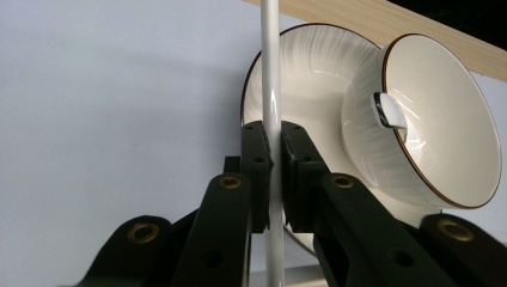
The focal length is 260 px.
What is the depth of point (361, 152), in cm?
16.0
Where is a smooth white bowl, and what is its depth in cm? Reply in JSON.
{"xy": [439, 170], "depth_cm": 19.3}
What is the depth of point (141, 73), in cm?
16.8
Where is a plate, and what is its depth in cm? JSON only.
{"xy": [324, 52], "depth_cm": 21.6}
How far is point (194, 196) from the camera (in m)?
0.160
